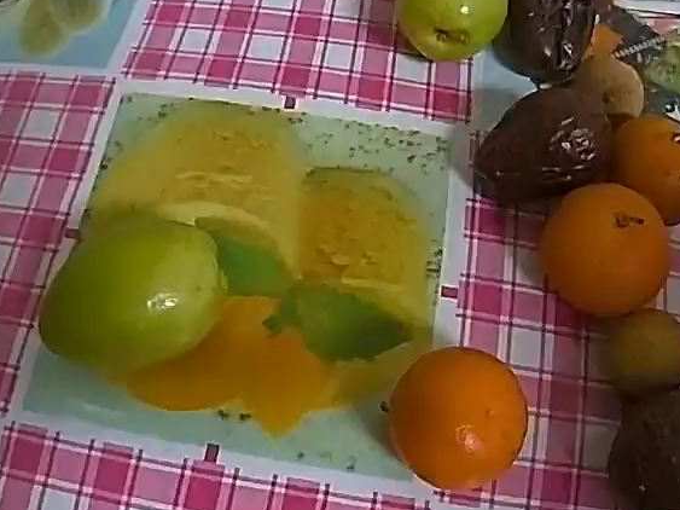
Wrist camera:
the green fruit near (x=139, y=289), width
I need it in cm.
4.3 cm
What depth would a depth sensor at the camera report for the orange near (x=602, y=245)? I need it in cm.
18.3 cm
